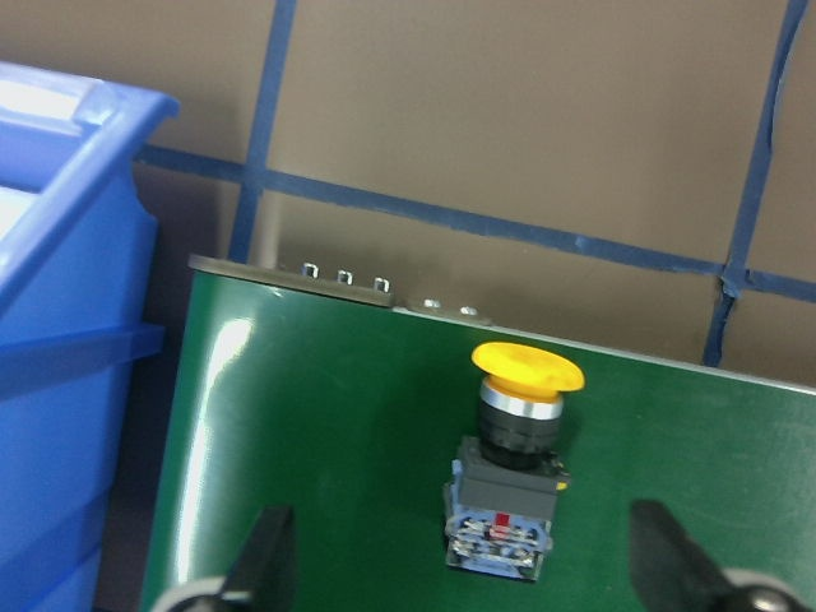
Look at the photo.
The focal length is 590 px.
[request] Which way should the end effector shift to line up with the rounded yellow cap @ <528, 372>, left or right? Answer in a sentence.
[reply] That's right.
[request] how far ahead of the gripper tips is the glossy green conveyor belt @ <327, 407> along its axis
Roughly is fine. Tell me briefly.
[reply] Estimated 8 centimeters.
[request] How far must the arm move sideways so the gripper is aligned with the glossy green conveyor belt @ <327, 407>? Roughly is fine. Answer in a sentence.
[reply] It comes to 5 centimeters to the left.
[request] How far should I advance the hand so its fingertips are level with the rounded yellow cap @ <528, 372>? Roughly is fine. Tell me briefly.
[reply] 6 centimeters in the pointing direction.
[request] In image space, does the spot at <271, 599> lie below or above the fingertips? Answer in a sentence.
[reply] In the photo, the spot at <271, 599> is below the fingertips.
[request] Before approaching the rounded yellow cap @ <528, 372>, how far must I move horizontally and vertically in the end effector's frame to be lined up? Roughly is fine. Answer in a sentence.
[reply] Go 3 centimeters to the right and 3 centimeters up.
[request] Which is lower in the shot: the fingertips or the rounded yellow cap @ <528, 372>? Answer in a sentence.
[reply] In the shot, the fingertips appear lower than the rounded yellow cap @ <528, 372>.
